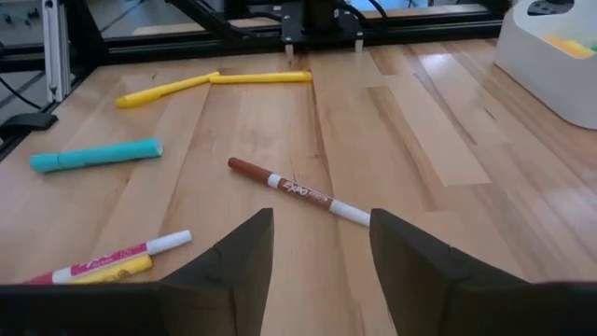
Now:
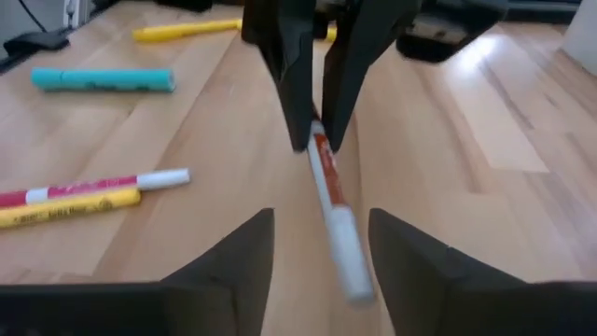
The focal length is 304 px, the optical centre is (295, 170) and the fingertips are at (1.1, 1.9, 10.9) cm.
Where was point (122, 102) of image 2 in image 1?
[118, 171]
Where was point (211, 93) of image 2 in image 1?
[197, 151]
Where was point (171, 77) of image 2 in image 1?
[157, 144]
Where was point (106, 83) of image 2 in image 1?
[102, 160]
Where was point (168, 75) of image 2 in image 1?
[155, 143]
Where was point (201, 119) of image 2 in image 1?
[192, 178]
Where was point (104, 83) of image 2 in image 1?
[99, 161]
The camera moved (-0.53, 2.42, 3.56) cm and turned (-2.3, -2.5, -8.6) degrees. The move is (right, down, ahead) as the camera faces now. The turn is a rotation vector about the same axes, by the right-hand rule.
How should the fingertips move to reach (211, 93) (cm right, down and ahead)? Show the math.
In image 1: (197, 151)
Lens distortion: small
Without the rotation = (197, 151) rotated by (2.3, 2.5, 8.6) degrees = (216, 126)
Parallax in y = 126 - 93 = 33 px
Pixels from centre = 126 - 170 = -44 px
Depth = (focal length · move down - pixels from centre · move ahead) / parallax = (304 · 2.42 - (-44) · 3.56) / 33 = (735.68 - (-156.64)) / 33 = 892.32 / 33 = 27.0 cm
Right of the camera = (x - centre x) · depth / focal length = (211 - 295) · 27.0 / 304 = -7.5 cm
Down from the camera = (y - centre y) · depth / focal length = (93 - 170) · 27.0 / 304 = -6.8 cm
From the fingertips = (right, down, depth) - fingertips = (-7.5, -6.8, 27.0) - (1.1, 1.9, 10.9) = (-8.6, -8.7, 16.1) cm
Between the fingers? no
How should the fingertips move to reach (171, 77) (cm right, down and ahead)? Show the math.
In image 1: (157, 144)
Lens distortion: small
Without the rotation = (157, 144) rotated by (2.3, 2.5, 8.6) degrees = (178, 113)
Parallax in y = 113 - 77 = 36 px
Pixels from centre = 113 - 170 = -57 px
Depth = (focal length · move down - pixels from centre · move ahead) / parallax = (304 · 2.42 - (-57) · 3.56) / 36 = (735.68 - (-202.92)) / 36 = 938.6 / 36 = 26.1 cm
Right of the camera ≈ -10.8 cm
Down from the camera ≈ -8.1 cm
From the fingertips = (right, down, depth) - fingertips = (-10.8, -8.1, 26.1) - (1.1, 1.9, 10.9) = (-11.9, -10.0, 15.2) cm
Between the fingers? no
